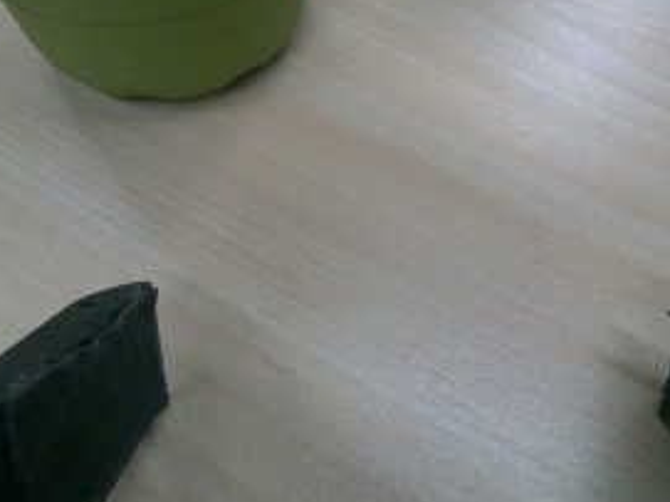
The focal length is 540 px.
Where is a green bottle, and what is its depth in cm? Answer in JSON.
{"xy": [152, 33], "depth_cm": 10.6}
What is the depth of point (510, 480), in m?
0.093
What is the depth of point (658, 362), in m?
0.102
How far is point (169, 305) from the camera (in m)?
0.107
